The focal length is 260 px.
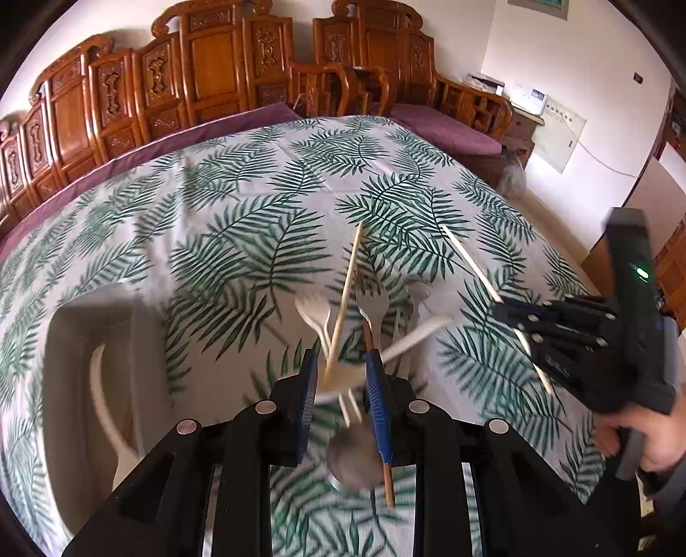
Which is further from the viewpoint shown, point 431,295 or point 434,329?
point 431,295

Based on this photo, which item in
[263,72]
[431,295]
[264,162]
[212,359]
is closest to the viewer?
[212,359]

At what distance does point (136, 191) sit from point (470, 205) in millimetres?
549

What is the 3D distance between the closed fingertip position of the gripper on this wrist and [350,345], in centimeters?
7.8

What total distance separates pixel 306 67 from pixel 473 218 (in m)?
0.854

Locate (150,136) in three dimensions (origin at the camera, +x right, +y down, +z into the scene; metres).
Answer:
(-0.811, -0.654, 0.745)

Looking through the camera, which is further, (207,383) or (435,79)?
(435,79)

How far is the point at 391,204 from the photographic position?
0.322 meters

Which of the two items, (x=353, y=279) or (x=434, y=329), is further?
(x=353, y=279)

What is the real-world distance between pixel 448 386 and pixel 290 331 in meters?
0.137

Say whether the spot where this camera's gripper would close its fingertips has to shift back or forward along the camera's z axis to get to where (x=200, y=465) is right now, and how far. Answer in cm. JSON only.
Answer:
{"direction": "back", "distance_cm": 7.4}

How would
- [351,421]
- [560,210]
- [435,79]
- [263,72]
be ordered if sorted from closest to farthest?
[351,421], [263,72], [435,79], [560,210]

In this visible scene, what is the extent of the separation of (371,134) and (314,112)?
17.46 inches

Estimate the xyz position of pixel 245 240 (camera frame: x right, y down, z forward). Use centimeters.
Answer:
(-10.4, -5.5, 26.6)

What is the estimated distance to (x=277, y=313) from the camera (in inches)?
8.64

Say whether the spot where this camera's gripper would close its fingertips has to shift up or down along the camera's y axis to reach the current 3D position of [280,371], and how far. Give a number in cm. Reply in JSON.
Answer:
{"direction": "down", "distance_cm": 2.6}

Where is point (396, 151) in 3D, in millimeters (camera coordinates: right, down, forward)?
(100, -264, 437)

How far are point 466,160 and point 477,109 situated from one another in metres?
0.422

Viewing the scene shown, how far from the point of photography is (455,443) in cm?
6.0

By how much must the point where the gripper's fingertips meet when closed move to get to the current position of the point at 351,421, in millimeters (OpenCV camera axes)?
(6, 54, 34)

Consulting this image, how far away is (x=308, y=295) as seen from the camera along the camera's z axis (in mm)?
233

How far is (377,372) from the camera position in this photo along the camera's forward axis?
0.101 metres

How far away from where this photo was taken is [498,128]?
2.921ft

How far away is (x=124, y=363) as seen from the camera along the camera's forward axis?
170 mm

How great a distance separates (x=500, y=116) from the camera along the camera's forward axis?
86.1 cm

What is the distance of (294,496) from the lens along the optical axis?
0.136 metres

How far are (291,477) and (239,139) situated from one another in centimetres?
54.2
